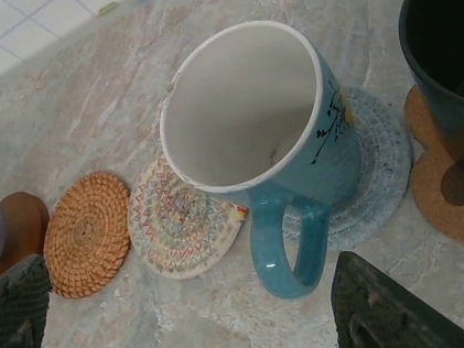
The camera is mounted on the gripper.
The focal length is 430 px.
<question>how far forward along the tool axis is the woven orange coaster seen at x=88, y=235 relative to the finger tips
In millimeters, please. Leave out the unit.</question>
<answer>215</answer>
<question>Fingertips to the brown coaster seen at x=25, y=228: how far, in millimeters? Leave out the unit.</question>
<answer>359</answer>
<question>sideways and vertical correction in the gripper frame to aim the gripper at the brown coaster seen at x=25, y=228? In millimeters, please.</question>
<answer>left by 155; down by 202</answer>
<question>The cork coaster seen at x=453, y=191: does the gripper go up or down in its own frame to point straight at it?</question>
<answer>down</answer>
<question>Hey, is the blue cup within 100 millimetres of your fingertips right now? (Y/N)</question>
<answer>N</answer>
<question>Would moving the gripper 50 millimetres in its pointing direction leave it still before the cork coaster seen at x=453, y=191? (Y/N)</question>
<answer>Y</answer>
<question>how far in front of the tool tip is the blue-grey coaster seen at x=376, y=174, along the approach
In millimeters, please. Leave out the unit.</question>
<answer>136</answer>
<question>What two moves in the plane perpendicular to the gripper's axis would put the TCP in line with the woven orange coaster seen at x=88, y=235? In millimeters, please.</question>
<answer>left by 84; down by 176</answer>
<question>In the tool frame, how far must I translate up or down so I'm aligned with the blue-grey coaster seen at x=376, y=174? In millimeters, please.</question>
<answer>down by 62</answer>
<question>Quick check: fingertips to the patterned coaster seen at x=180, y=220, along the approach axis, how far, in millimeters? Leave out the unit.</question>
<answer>179</answer>
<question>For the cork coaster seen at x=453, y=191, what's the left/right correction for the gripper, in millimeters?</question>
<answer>right by 134</answer>
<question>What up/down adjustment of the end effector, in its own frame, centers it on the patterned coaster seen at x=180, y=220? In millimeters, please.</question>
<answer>down by 130</answer>
